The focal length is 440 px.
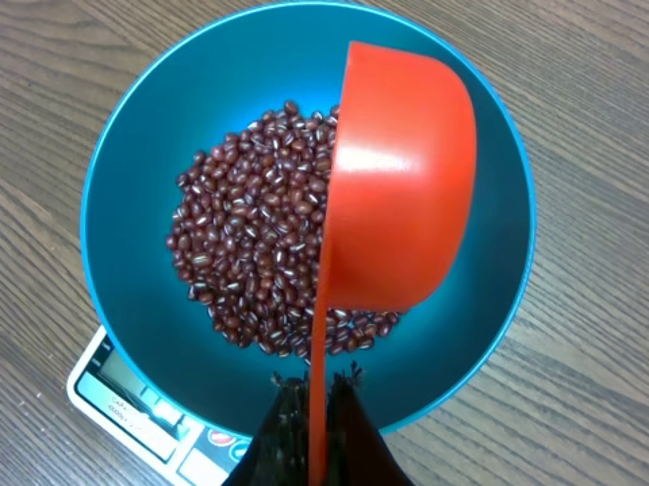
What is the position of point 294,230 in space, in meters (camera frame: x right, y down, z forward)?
(-0.014, -0.006, 0.204)

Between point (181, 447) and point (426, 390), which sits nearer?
point (426, 390)

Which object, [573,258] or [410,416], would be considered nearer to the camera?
[410,416]

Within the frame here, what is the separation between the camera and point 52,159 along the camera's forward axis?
0.281 m

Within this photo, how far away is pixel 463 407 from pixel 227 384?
5.35 inches

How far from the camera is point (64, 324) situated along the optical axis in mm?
263

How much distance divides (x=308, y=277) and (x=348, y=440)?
138 millimetres

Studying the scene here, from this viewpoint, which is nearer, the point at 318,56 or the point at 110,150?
the point at 110,150

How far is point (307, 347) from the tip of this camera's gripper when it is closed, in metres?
0.112

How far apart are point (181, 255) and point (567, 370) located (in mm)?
215

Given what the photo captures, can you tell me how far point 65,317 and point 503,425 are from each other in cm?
26.1

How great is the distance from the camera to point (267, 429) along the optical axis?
0.226 feet

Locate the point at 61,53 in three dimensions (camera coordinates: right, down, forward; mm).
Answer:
(-177, -128, 294)

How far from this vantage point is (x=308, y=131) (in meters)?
0.215

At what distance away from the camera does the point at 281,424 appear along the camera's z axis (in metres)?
0.070

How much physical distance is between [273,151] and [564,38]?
0.205 m

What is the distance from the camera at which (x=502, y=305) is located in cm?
15.4

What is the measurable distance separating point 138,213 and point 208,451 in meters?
0.130

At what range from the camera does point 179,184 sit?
0.684ft

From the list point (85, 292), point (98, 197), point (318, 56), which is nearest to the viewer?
point (98, 197)

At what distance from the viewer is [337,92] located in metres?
0.213

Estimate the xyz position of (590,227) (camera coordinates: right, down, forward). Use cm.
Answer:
(15.5, -0.9, 25.3)

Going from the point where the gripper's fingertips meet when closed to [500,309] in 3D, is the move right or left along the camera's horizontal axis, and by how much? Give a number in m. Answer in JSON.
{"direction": "right", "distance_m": 0.062}

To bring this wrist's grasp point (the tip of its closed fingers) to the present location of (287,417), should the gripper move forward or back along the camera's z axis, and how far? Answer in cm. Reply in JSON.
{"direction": "back", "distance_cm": 2.3}

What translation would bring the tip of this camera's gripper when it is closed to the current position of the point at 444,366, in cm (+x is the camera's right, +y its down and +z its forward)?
(4.4, 1.1, 6.7)

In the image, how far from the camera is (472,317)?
170 millimetres

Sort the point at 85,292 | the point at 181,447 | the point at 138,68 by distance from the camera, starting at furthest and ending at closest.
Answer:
the point at 138,68
the point at 85,292
the point at 181,447
